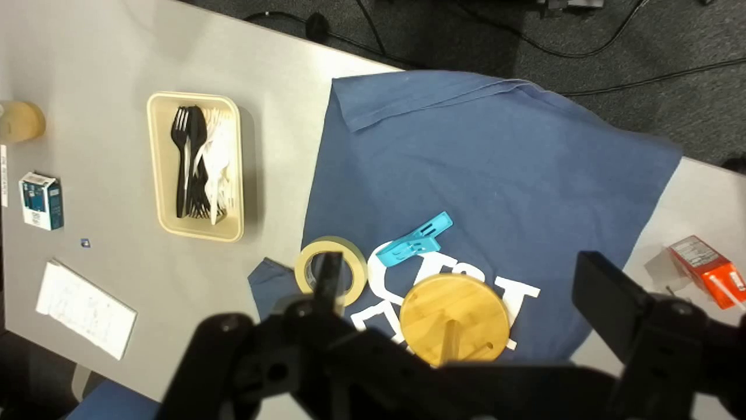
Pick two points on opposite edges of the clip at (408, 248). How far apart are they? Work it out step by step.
Actual span ≈ 12.0 cm
Edge pixels: (383, 263), (451, 225)
Apparent span = √((451 - 383)² + (263 - 225)²) = 78 px
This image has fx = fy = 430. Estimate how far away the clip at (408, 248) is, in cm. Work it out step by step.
Depth = focal length × actual span / apparent span = 430 × 12.0 / 78 = 66.2 cm
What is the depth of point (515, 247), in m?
0.60
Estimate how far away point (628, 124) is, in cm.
119.2
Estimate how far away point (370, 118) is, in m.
0.58
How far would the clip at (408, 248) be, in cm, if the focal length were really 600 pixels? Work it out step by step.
Depth = focal length × actual span / apparent span = 600 × 12.0 / 78 = 92.3 cm
